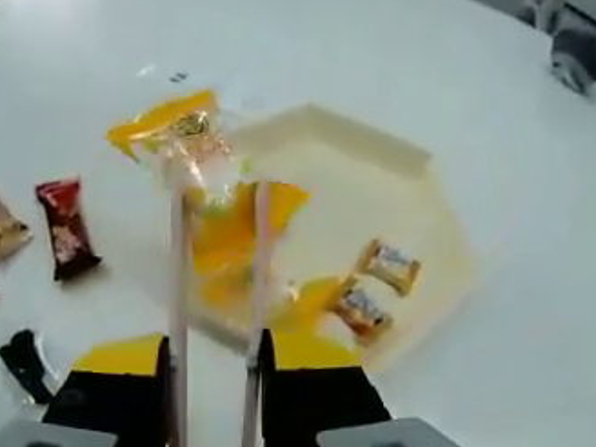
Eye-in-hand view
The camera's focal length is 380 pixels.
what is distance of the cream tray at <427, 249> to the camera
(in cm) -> About 28.1 centimetres
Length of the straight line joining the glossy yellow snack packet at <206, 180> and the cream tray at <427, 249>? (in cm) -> About 20.3 centimetres
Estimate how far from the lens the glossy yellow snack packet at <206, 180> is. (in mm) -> About 131 millimetres
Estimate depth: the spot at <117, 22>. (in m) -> About 0.415 metres
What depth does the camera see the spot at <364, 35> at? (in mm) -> About 470 millimetres
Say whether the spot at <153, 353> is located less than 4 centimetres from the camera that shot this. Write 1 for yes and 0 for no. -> 0
